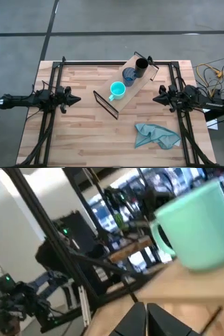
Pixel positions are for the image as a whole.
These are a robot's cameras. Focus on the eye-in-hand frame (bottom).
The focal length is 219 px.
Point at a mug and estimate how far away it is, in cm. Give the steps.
Pixel: (198, 225)
Opposite edges: (180, 196), (210, 268)
Size in the image = √((210 - 180)² + (268 - 196)²) = 78 px
Real size ≈ 9.0 cm
Depth = focal length × real size / size in the image = 219 × 9.0 / 78 = 25.3 cm
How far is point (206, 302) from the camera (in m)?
0.220
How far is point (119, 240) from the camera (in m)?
2.302
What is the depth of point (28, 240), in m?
4.213
